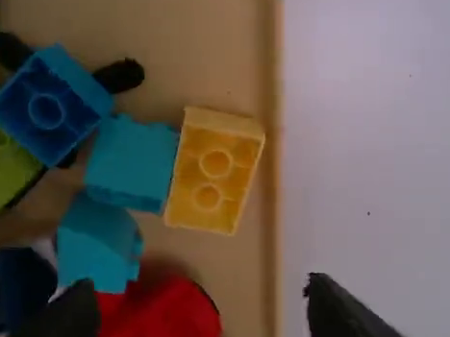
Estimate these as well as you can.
> Width across the yellow block located at (213, 171), please.
32 millimetres
> What's the end-to-end length of the yellow block located at (213, 171)?
50 millimetres
> Depth reading at the yellow block located at (213, 171)?
151 millimetres
